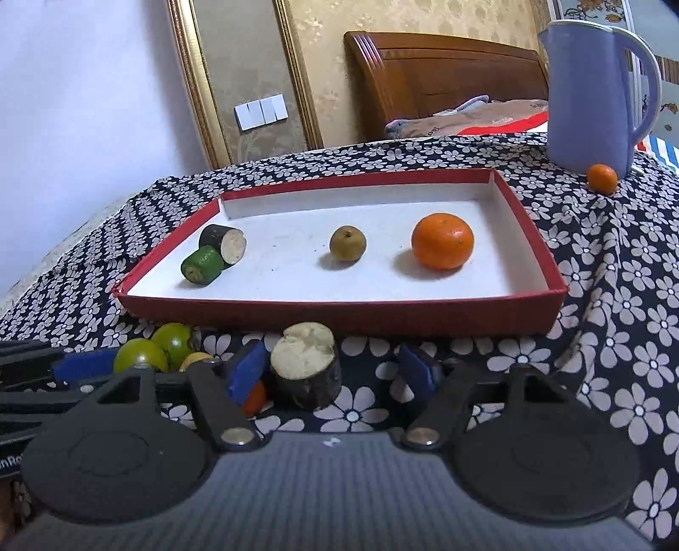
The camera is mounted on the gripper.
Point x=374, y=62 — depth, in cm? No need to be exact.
about 104 cm
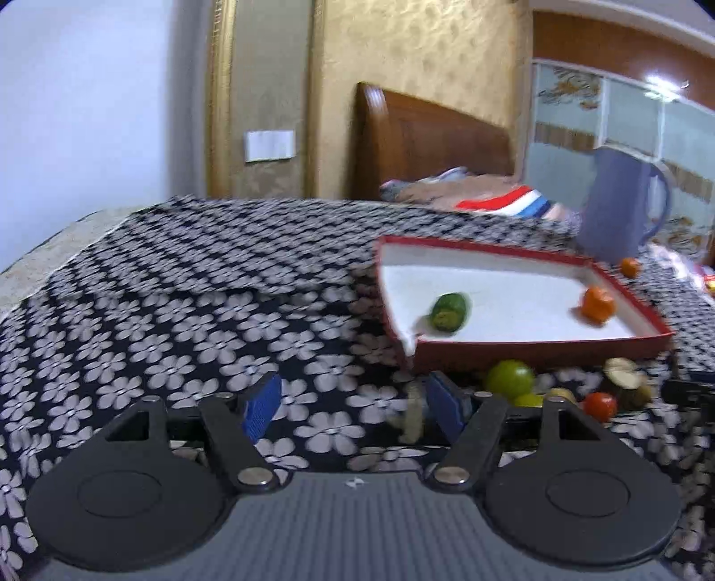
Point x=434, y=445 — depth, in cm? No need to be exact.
about 17 cm
